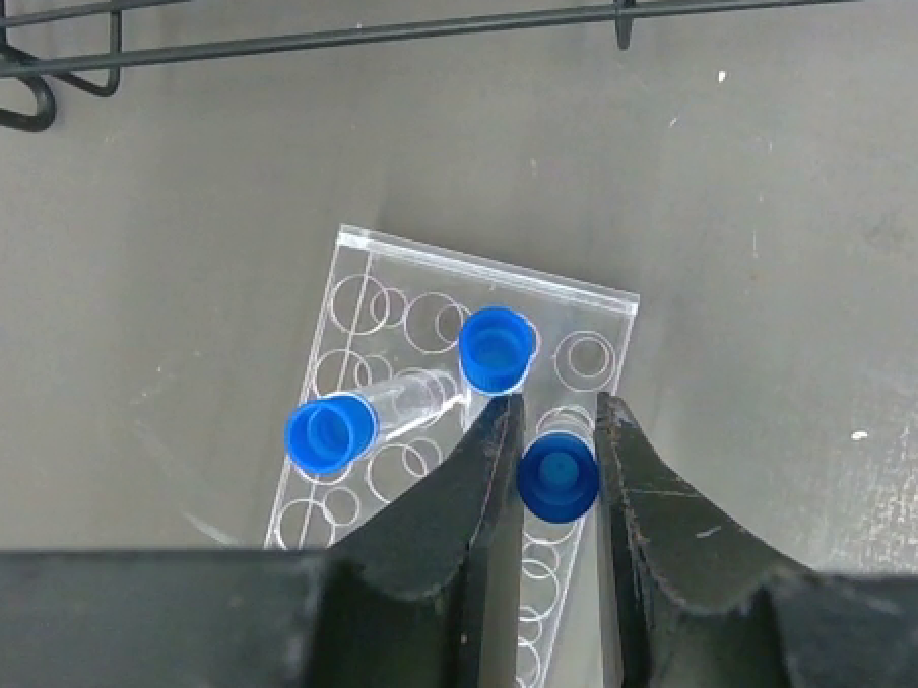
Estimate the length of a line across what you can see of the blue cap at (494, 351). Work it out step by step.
Real size ≈ 1.3 cm
Edges: (460, 351), (533, 351)
Size in pixels = 533 − 460 = 73 px
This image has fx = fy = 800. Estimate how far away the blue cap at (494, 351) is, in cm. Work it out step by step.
Depth = focal length × real size / size in pixels = 800 × 1.3 / 73 = 14.2 cm
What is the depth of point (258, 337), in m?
0.229
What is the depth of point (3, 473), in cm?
23.3
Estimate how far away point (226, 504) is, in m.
0.228
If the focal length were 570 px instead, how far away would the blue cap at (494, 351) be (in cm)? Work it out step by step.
Depth = focal length × real size / size in pixels = 570 × 1.3 / 73 = 10.2 cm
